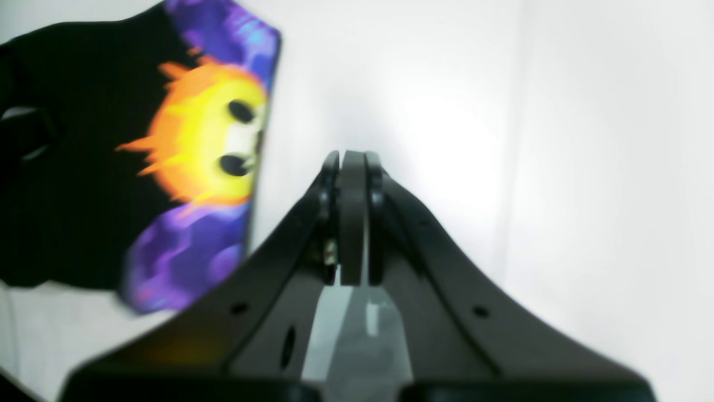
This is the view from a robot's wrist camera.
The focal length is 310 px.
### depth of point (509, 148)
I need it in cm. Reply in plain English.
Along the camera's viewing axis, point (509, 148) is 18.7 cm out.

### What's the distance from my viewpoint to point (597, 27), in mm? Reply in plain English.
Point (597, 27) is at a depth of 184 mm.

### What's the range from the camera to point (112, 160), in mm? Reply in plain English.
The estimated depth of point (112, 160) from the camera is 216 mm.

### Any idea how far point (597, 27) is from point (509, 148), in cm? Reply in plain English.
Taking depth into account, point (597, 27) and point (509, 148) are 9.1 cm apart.

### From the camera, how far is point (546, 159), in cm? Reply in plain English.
The range from the camera to point (546, 159) is 18.4 cm.

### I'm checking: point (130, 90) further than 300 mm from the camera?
Nope.

